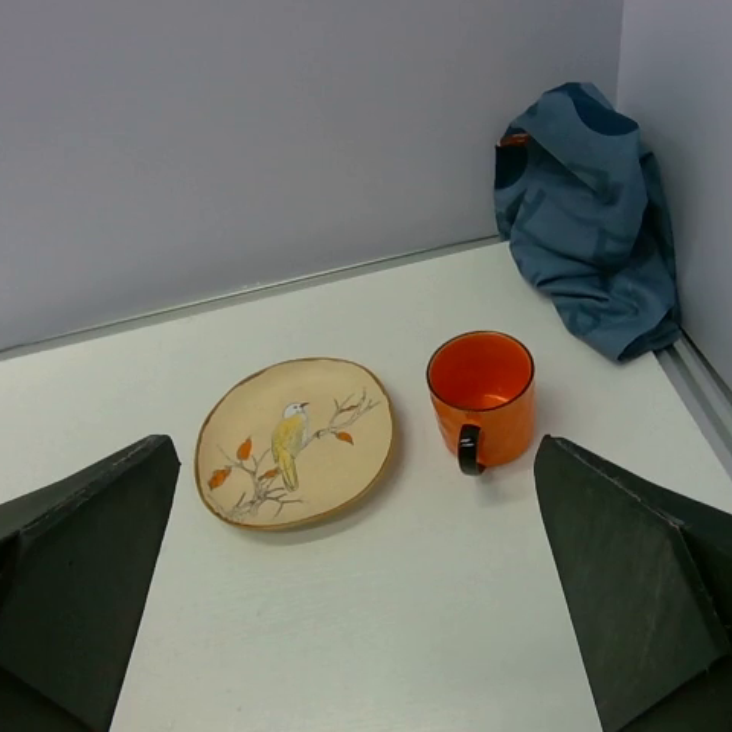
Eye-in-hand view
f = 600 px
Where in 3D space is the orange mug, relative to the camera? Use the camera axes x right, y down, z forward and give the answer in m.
(0.119, 0.028, 0.545)

